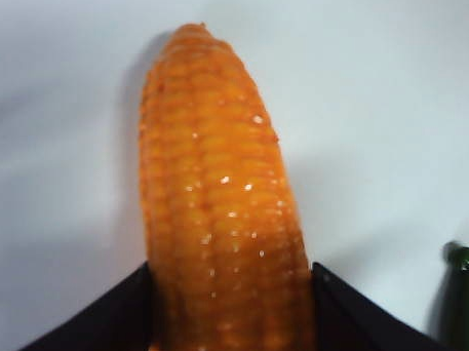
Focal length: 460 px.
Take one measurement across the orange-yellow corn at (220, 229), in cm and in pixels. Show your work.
Actual size ≈ 4.0 cm
Edge pixels: (147, 233), (299, 225)
Size in the image = √((299 - 147)² + (233 - 225)²) = 152 px
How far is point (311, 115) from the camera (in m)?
0.176
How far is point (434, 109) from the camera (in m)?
0.186
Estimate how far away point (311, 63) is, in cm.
17.8
